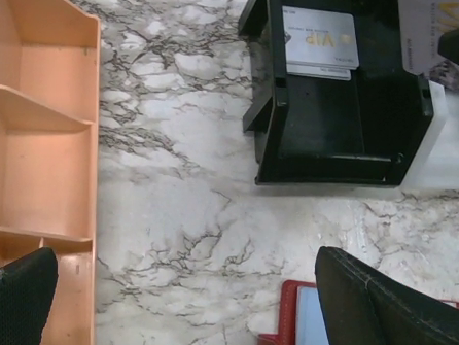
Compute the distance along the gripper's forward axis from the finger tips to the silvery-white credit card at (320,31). About 288mm
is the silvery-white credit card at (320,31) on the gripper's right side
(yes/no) Yes
